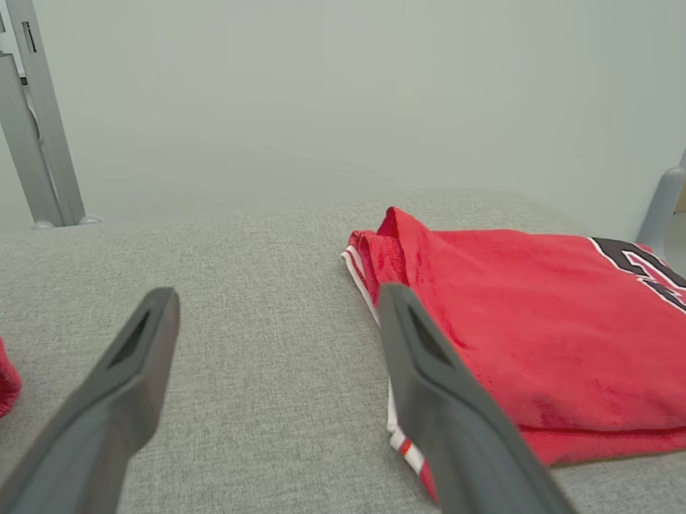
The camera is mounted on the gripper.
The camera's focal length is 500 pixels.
* **Euclidean distance the spot at pixel (404,109) to the spot at pixel (424,328) (mm):** 674
* **distance from the spot at pixel (489,322) to the spot at pixel (362,59) (mm):** 513
* **the spot at pixel (561,47) distance from lens (mm):** 743
* **the spot at pixel (362,59) depth from viewpoint (mm):** 676
* **closest to lens, the spot at pixel (607,48) or the spot at pixel (424,328):** spot at pixel (424,328)
* **the spot at pixel (226,340) to the spot at pixel (561,47) straight line (mm):** 682
* **the spot at pixel (404,109) depth (mm):** 729
* **measured depth of the spot at pixel (226,340) (mm):** 274
